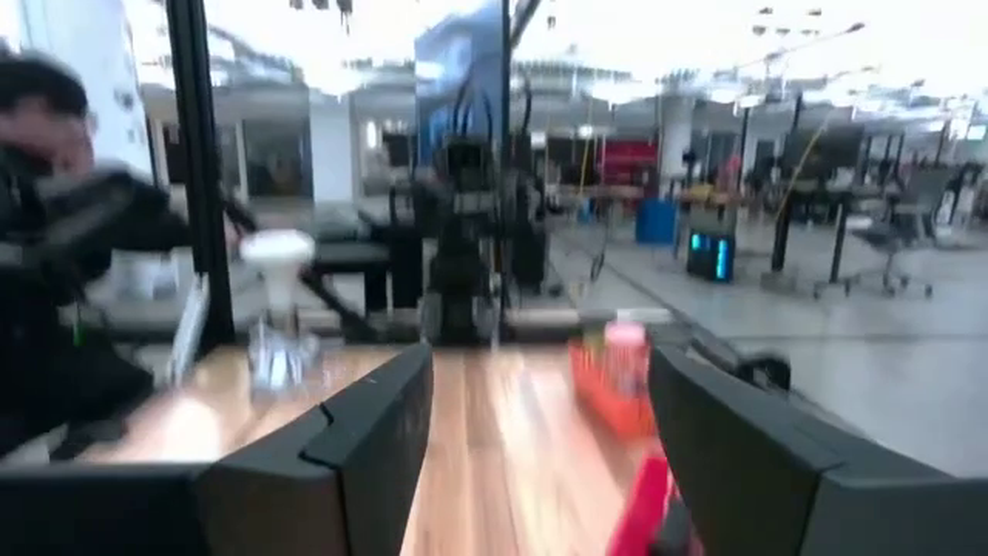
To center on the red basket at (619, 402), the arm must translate right.
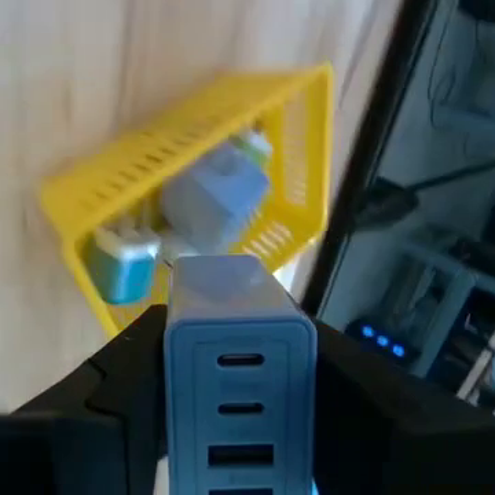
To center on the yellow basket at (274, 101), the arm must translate right.
